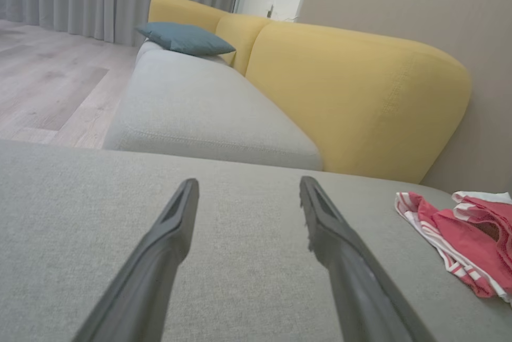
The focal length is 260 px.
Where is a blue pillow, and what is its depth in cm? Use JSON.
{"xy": [185, 39], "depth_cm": 150.7}
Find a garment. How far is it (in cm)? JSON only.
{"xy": [496, 255], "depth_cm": 31.2}
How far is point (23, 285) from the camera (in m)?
0.18
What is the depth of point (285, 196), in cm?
38.2
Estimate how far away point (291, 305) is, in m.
0.22
